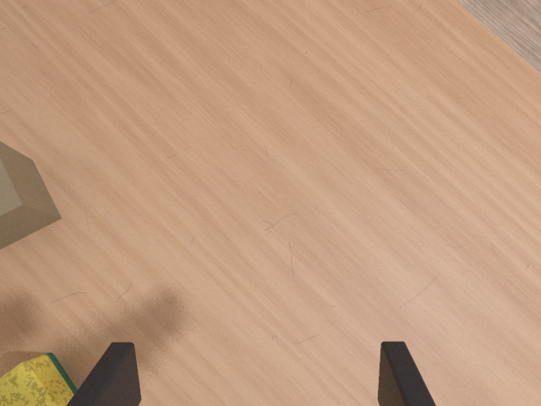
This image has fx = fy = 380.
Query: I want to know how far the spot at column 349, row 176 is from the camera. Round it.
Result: Approximately 29 cm.
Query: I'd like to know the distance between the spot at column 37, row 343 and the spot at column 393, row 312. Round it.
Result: Roughly 24 cm in a straight line.
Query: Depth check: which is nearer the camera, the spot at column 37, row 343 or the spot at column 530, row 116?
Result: The spot at column 37, row 343 sits closer.
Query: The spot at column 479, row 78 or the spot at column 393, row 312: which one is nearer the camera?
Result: Going with the spot at column 393, row 312.
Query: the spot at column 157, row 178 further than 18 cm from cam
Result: Yes
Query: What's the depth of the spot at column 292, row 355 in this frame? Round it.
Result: Depth: 26 cm.
